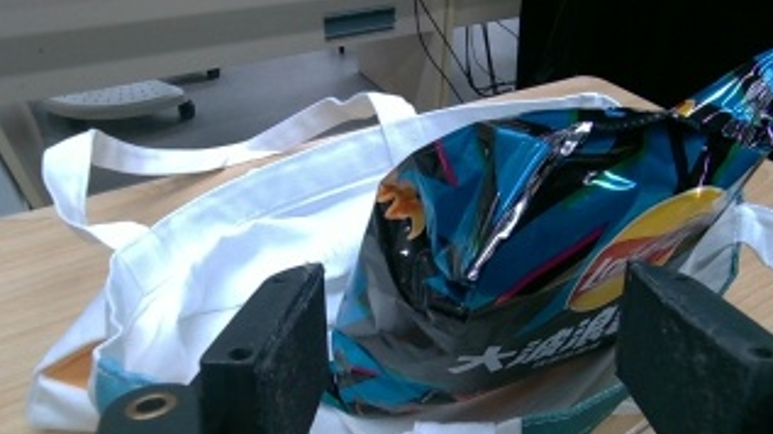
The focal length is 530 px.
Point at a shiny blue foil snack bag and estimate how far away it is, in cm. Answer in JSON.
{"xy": [554, 193], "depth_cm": 13.2}
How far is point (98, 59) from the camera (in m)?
1.18
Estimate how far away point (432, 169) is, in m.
0.16
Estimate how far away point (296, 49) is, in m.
1.38
